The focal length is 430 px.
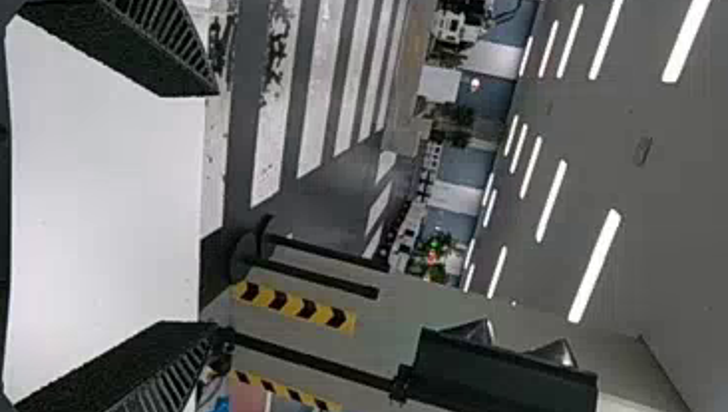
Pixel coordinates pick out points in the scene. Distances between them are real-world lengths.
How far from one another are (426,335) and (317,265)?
164.6cm

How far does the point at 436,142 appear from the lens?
1422.7cm

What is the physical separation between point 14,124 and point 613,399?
2.77 meters

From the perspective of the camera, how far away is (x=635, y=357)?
8.877 feet

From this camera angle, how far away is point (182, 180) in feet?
2.07

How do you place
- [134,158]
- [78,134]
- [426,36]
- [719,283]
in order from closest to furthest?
1. [78,134]
2. [134,158]
3. [719,283]
4. [426,36]

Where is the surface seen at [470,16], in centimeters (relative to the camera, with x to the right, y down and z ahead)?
(221.6, -393.5, 892.5)

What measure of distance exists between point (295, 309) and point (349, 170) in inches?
102.31

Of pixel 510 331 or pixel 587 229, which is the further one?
pixel 587 229

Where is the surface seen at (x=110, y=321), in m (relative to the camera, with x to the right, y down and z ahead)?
(-0.325, 0.148, 0.554)

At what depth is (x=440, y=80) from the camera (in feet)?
27.89

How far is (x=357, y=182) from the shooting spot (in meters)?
5.56

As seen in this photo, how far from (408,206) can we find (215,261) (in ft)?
37.21

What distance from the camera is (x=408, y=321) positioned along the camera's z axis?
2.68 metres

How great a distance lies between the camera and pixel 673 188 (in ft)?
9.93

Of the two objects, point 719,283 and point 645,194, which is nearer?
point 719,283

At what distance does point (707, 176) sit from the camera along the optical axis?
2664 mm

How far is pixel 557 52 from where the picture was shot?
848.3 centimetres

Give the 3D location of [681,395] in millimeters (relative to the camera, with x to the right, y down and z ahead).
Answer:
(1804, 1077, 2386)

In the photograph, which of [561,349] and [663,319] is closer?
[561,349]

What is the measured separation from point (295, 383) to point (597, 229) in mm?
3264

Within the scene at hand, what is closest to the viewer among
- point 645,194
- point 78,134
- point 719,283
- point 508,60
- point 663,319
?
point 78,134

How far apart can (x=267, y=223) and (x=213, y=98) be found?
1145 mm
